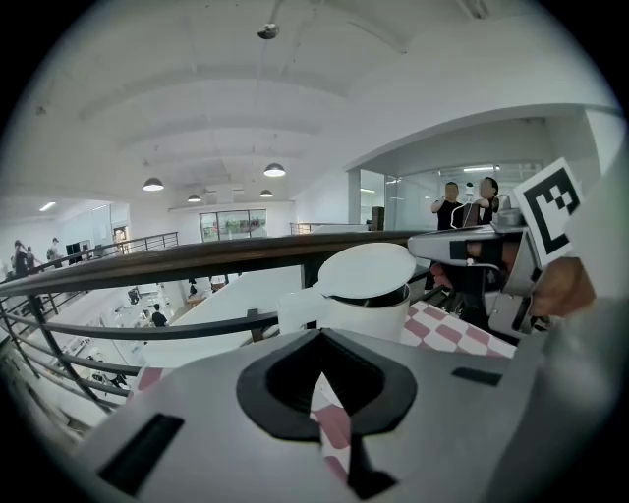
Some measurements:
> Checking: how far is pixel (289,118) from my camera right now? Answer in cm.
Its depth is about 258.2cm.
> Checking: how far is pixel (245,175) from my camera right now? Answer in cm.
Its depth is about 491.4cm.
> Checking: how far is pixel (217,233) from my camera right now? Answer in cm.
Its depth is about 527.4cm.
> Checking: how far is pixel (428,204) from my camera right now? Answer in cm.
Its depth is about 306.1cm.
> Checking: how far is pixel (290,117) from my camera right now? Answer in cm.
Its depth is about 255.2cm.
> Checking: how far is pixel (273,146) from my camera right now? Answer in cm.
Its depth is about 359.4cm.
